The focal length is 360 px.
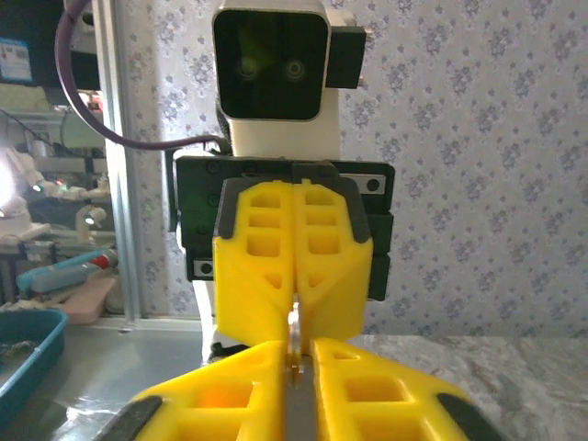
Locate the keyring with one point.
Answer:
[294,333]

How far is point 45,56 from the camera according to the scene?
26.30 inches

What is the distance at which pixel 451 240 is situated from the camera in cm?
71.8

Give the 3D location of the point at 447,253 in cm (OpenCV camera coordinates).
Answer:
(30.9, 6.5, 72.5)

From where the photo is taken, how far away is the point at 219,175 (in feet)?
0.519

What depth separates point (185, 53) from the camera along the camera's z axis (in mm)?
622

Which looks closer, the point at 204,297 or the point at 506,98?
the point at 204,297

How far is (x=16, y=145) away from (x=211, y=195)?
2.707 ft

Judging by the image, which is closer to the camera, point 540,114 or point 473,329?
point 540,114

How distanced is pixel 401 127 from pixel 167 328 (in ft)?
1.939

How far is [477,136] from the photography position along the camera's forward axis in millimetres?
665

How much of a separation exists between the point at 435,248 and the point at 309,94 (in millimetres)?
648

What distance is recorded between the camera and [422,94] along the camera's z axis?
2.110ft

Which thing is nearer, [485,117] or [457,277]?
[485,117]

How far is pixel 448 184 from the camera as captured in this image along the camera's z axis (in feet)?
2.256

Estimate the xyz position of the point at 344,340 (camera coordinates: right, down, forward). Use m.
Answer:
(0.015, 0.037, 0.110)

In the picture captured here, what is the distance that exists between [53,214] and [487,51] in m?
1.261

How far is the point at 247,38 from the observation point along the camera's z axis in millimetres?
131
